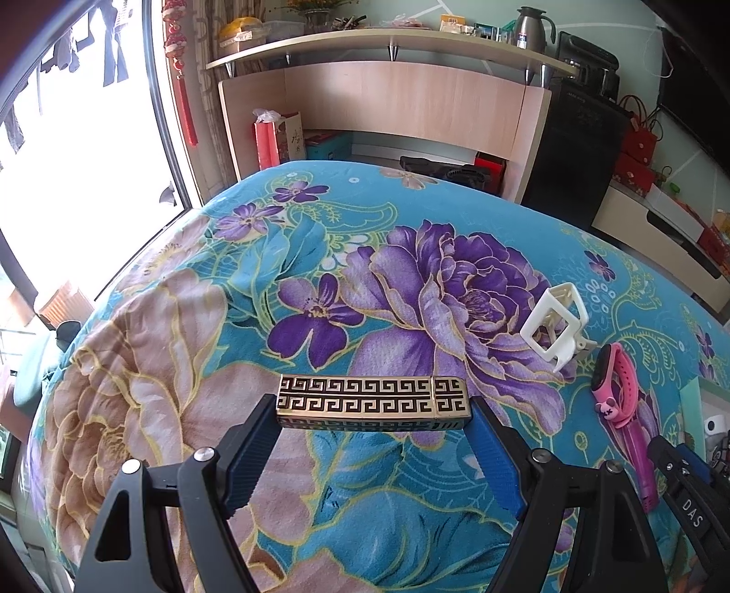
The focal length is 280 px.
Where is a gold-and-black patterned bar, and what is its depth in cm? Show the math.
Pixel: (366, 404)
Endpoints: (373, 431), (374, 377)
Size in the image = √((374 − 373)² + (431 − 377)²) = 54 px
True size ≈ 2.2 cm
Depth = focal length × true size / size in the image = 280 × 2.2 / 54 = 11.4 cm
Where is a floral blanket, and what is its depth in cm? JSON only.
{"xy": [333, 268], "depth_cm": 21.4}
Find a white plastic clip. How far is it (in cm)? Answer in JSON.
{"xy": [571, 342], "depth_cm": 14.4}
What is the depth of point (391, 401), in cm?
10.7
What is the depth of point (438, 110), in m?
0.959
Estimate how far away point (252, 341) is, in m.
0.172
